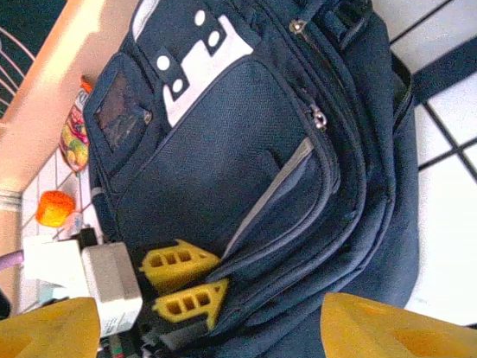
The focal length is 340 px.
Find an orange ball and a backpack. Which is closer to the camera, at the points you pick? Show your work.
Orange ball: pixel (57, 205), depth ~ 59.3 cm
Backpack: pixel (249, 111), depth ~ 26.8 cm
Comparison: 26.8 < 59.3
Answer: backpack
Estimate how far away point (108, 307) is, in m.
0.179
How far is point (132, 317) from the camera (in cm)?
20.0
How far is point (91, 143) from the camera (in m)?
0.477
